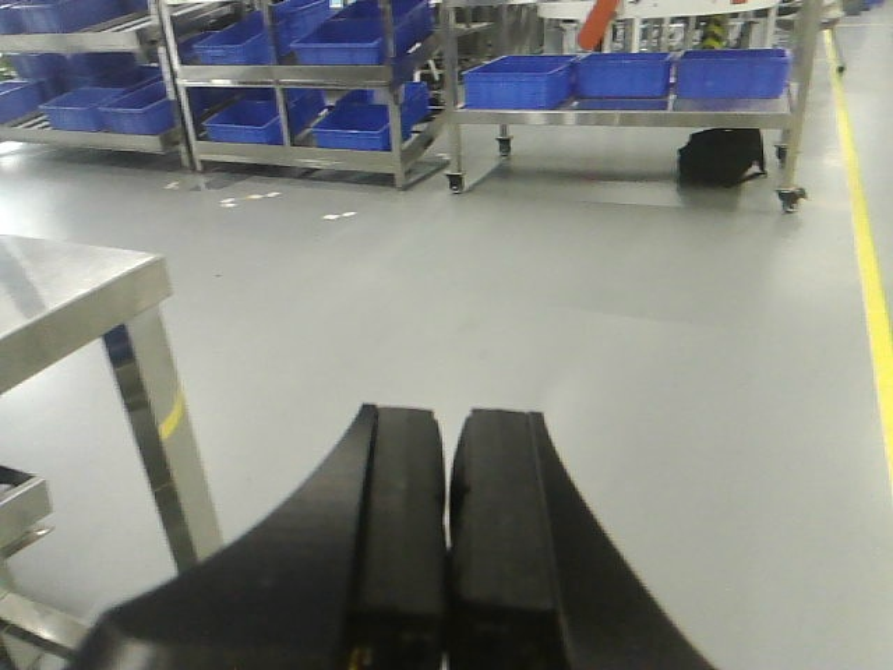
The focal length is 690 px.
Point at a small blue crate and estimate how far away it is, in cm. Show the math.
Location: (512, 83)
Edge pixels: (465, 82), (571, 82)
Span in the image = 571 - 465 = 106 px
Real span ~ 47.6 cm
Distance from the camera = focal length * real span / span in the image = 690 * 47.6 / 106 = 309.8 cm
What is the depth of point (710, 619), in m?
1.11
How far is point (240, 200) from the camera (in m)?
3.21
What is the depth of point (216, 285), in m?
2.41
